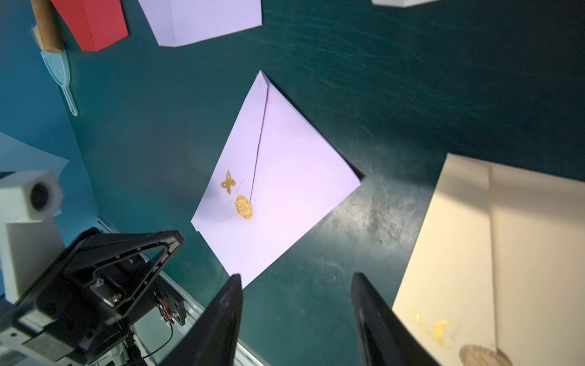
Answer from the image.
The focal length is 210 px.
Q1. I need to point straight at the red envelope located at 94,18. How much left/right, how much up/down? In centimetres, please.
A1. Correction is 26.8 cm to the left and 13.5 cm up.

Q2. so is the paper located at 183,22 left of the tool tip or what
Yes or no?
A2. yes

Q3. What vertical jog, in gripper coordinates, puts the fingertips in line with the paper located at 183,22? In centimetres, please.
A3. The up/down offset of the paper located at 183,22 from the tool axis, in the end effector's frame, is 11.7 cm up.

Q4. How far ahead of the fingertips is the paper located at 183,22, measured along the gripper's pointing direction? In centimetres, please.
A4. 15.6 cm in the pointing direction.

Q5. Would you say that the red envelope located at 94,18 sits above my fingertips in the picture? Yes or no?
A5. Yes.

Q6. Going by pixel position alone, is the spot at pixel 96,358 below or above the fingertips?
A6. In the picture, the spot at pixel 96,358 is below the fingertips.

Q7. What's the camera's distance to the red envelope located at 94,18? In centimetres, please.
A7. It's about 27.3 cm away.

